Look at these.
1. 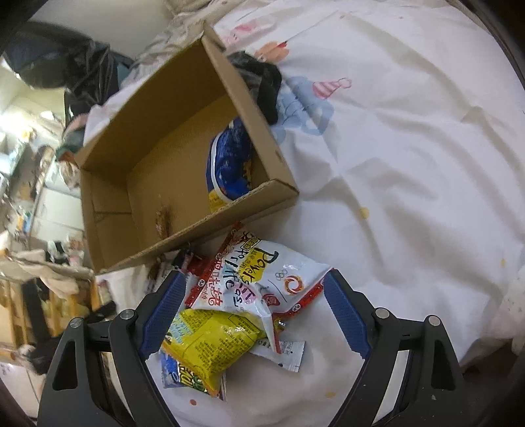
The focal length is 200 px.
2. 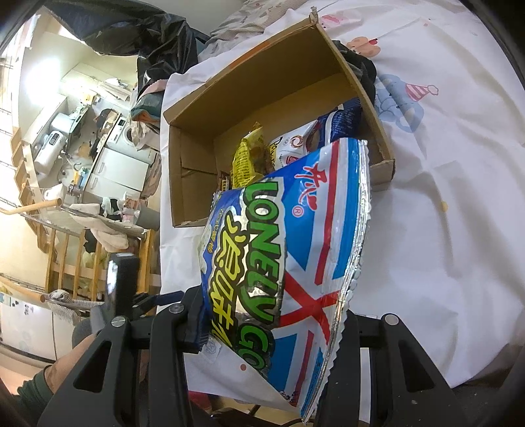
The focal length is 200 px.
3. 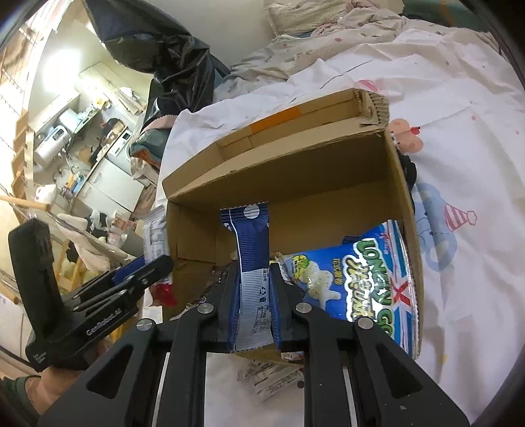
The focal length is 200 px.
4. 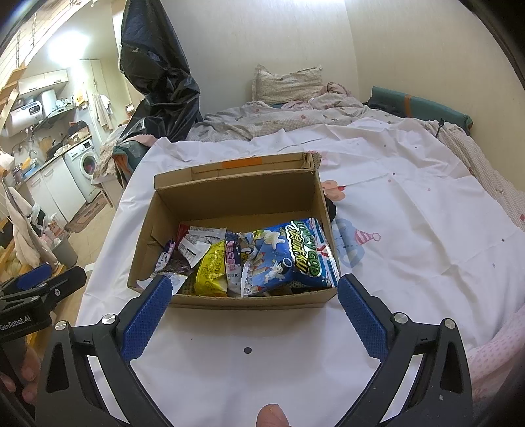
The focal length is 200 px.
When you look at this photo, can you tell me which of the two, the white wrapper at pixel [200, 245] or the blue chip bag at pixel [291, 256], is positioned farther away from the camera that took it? The white wrapper
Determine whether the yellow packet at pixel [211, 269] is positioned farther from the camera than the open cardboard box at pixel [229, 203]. Nope
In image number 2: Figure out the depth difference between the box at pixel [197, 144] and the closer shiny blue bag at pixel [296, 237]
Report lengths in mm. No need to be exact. 274 mm
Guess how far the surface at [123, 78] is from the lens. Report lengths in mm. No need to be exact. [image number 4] 2420 mm
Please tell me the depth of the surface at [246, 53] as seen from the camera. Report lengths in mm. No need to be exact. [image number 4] 1216 mm
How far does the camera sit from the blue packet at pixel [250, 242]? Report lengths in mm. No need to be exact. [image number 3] 111 mm
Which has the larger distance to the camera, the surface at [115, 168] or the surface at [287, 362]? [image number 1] The surface at [115, 168]
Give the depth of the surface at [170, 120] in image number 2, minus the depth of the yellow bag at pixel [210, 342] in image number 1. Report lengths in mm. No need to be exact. 156 mm
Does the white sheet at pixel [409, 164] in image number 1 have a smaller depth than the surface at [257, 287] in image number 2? Nope
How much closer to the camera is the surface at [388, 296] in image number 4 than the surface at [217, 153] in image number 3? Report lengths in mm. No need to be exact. 156 mm
